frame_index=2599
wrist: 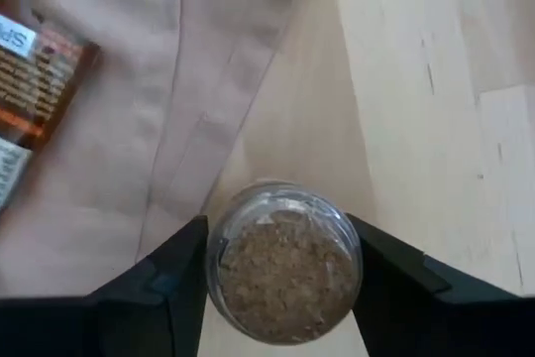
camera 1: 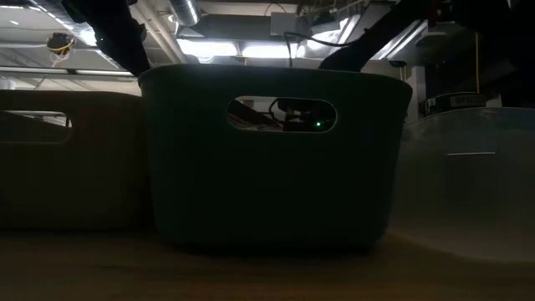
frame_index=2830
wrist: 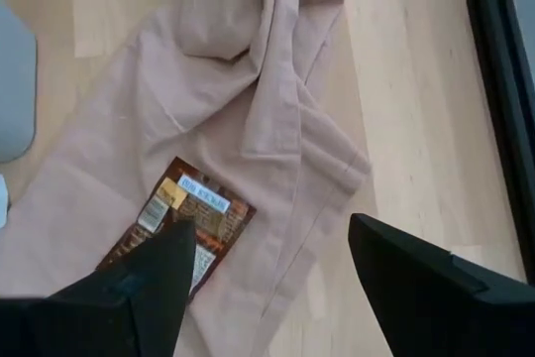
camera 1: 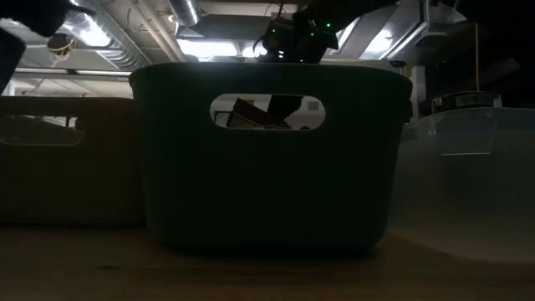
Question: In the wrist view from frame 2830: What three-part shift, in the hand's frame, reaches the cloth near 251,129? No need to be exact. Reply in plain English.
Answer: 0.00 meters left, 0.00 meters up and 0.14 meters forward, relative to the hand.

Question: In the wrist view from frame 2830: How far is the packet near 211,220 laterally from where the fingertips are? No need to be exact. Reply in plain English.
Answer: Maybe 0.03 meters left.

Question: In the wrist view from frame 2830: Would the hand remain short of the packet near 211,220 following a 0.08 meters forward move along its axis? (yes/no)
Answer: Yes.

